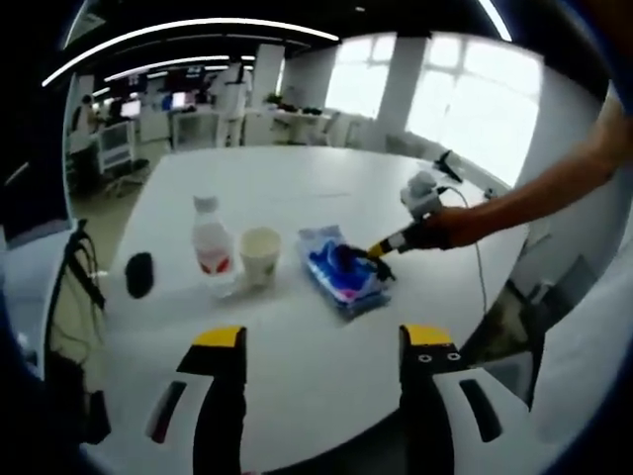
Does the plastic bottle need to be pushed right or left to be horizontally centred in the photo?
Answer: Right.
is the paper cup less than 0.023 m across
Return a boolean.
Answer: False
